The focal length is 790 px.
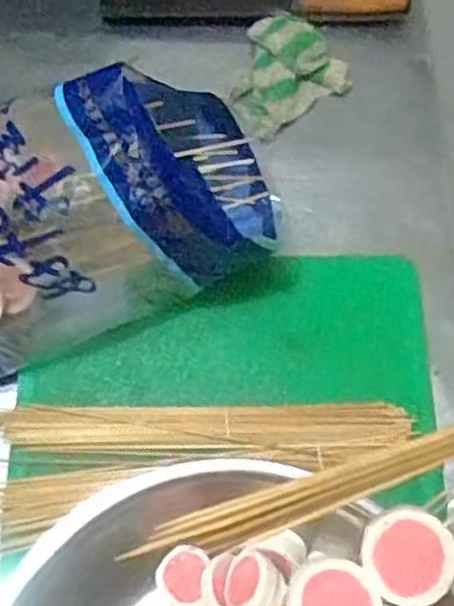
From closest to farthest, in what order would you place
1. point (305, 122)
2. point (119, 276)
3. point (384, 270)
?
point (119, 276) < point (384, 270) < point (305, 122)

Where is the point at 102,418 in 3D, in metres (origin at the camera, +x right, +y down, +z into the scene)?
(-0.095, 0.087, 0.607)

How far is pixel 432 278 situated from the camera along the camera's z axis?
2.215 ft

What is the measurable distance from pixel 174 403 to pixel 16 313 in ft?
0.47

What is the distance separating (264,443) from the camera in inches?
23.69

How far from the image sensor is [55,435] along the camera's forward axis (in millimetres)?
602

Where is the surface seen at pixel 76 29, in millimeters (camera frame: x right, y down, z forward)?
(-156, -281, 786)

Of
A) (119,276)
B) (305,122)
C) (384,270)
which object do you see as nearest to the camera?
(119,276)

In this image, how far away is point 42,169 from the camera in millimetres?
586

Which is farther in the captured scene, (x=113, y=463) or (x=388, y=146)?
(x=388, y=146)

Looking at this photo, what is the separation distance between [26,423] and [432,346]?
1.071 ft

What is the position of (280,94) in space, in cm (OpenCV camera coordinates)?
(5.0, -19.7, 72.6)

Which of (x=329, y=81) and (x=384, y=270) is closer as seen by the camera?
(x=384, y=270)

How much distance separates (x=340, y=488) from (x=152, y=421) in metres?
0.32

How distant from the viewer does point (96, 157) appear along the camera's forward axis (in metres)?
0.49

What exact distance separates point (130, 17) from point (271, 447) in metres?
0.46

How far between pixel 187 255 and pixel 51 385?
161 mm

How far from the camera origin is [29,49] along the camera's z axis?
790 millimetres

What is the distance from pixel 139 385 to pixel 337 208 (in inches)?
9.45

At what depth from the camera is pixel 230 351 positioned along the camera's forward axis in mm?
635

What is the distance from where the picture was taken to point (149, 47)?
79.4 centimetres

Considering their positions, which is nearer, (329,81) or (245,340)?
(245,340)

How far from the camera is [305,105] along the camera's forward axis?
732 mm
